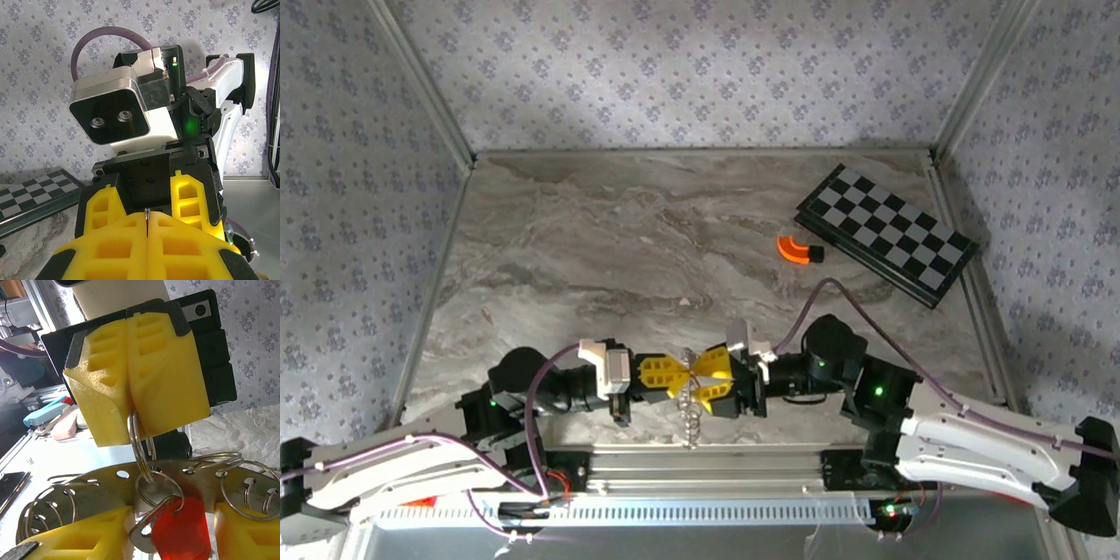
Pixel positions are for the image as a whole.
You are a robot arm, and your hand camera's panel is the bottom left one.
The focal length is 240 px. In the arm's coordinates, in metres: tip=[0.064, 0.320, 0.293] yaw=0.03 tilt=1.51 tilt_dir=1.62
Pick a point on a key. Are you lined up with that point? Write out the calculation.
Key: at (181, 526)
Where the gripper would land if it went straight down: (175, 515)
Error right in the picture ≈ 0.002 m
Error up in the picture ≈ -0.005 m
Picture right, in the arm's axes = (cos(yaw), sin(yaw)) = (cos(0.03), sin(0.03)) = (1.000, 0.030)
Picture up, in the arm's axes = (-sin(yaw), cos(yaw)) = (-0.030, 1.000)
Move = error right × picture right + error up × picture up = 0.002 × (1.000, 0.030) + (-0.005) × (-0.030, 1.000) = (0.002, -0.005) m
Target = tip + move = (0.064, 0.320) + (0.002, -0.005) = (0.066, 0.315) m
Length of the move = √(0.002² + (-0.005)²) = 0.005 m
Lined up (within 0.02 m)? 0.005 < 0.02, so yes
